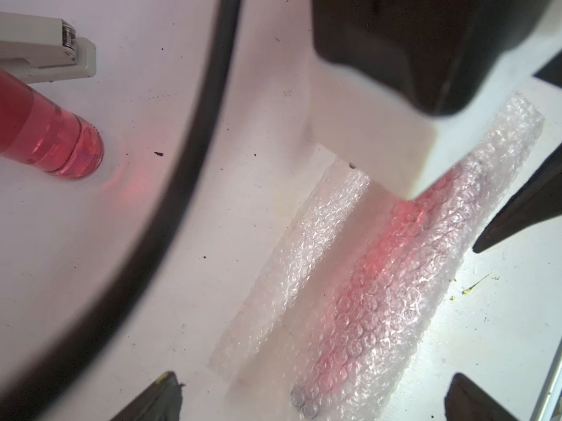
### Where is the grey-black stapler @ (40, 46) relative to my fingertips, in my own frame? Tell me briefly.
22.4 centimetres left, 12.0 centimetres up and 20.5 centimetres forward in the hand's frame.

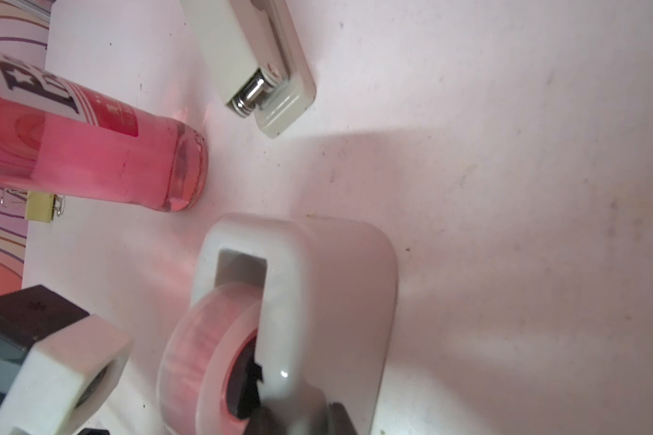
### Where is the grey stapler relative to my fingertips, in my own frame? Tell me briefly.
2.2 centimetres left, 9.4 centimetres up and 8.5 centimetres forward in the hand's frame.

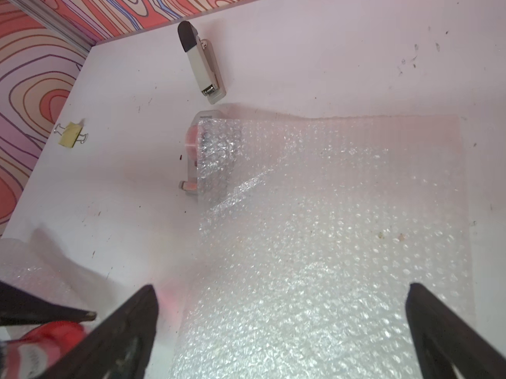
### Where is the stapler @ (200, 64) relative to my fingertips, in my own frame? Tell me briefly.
14.6 centimetres left, 1.6 centimetres up and 38.0 centimetres forward in the hand's frame.

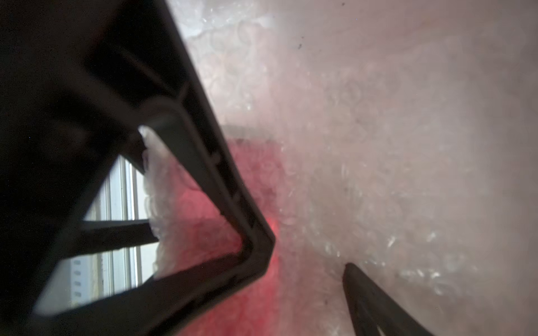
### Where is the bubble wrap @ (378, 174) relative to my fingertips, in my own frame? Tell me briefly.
5.9 centimetres right, 4.2 centimetres up and 2.3 centimetres forward in the hand's frame.

